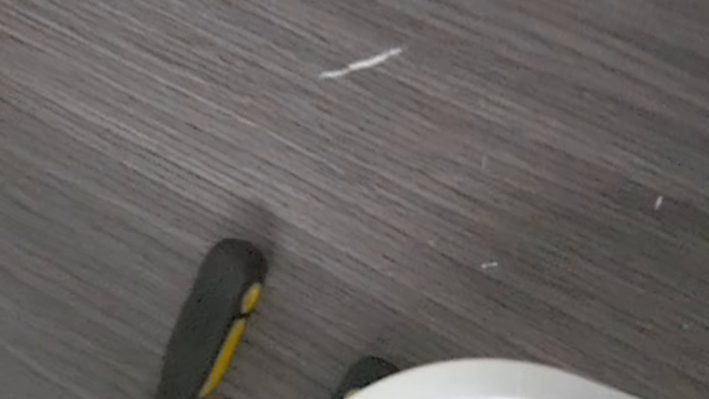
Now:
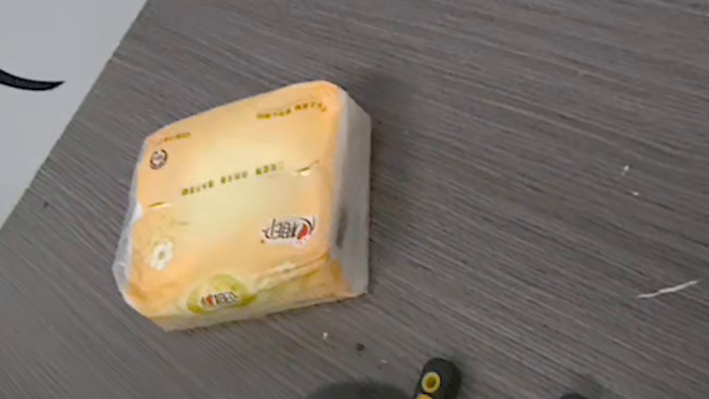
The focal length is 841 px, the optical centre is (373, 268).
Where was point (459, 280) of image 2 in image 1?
[65, 57]
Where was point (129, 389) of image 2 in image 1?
out of view
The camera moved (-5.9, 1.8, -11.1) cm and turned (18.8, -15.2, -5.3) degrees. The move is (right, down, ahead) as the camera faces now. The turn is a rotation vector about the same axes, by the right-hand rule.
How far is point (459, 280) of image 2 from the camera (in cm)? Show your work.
Match in image 1: (65, 57)
Lens distortion: small, but non-square pixels can throw off triangulation
Depth by eye ~ 38.8 cm
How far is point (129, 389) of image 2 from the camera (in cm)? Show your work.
Match in image 1: out of view, so can't triangulate
Depth by eye ~ 46.9 cm
